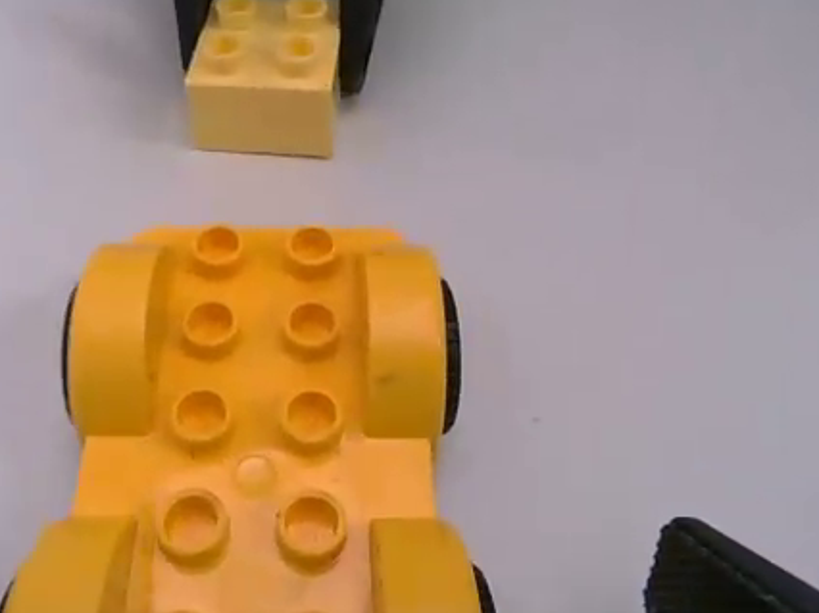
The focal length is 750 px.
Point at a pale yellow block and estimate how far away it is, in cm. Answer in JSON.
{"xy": [262, 73], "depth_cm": 16.1}
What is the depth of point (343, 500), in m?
0.105
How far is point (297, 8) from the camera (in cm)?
17.4
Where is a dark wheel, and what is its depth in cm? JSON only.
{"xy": [454, 371], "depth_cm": 12.0}
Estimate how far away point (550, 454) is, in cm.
13.3
